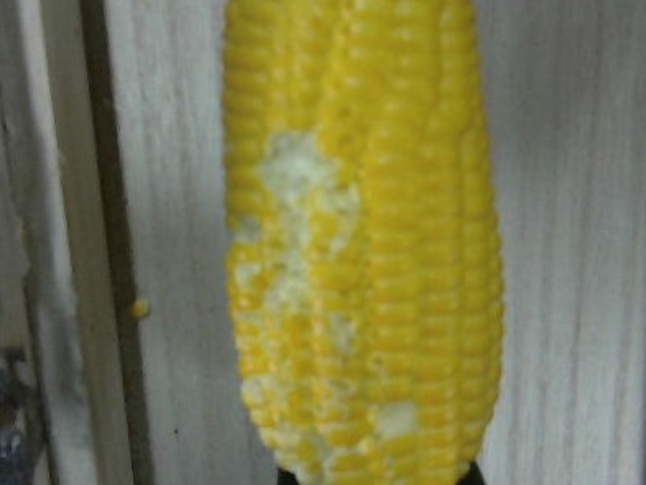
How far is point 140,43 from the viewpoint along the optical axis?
17.0 centimetres

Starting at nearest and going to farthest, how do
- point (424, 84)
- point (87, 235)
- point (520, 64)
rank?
point (424, 84) → point (87, 235) → point (520, 64)

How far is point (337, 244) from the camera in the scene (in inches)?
4.57

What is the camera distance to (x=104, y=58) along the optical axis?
6.67 inches

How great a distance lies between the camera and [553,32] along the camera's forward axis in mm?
184

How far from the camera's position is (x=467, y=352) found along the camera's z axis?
4.98 inches

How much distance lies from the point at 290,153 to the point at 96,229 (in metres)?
0.07

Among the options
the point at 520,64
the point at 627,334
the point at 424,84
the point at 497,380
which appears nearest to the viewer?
the point at 424,84

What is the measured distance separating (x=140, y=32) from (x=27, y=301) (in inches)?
2.62

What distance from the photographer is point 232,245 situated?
12.3 centimetres

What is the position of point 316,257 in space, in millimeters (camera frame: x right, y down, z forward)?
(-1, 2, 117)

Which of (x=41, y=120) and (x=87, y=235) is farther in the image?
(x=87, y=235)

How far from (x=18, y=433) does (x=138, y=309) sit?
0.05 metres

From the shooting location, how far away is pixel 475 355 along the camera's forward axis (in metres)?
0.13

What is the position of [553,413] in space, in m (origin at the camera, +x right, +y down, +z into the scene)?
(0.063, 0.047, 0.212)

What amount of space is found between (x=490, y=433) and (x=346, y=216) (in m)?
0.12

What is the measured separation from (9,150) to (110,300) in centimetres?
5.8

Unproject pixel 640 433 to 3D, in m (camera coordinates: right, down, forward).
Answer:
(0.089, 0.053, 0.218)

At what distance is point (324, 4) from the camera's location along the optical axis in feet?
0.36

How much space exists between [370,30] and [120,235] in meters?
0.10

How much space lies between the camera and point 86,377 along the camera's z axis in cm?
15.2

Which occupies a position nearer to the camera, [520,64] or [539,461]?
[520,64]

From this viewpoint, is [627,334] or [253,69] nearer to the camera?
[253,69]
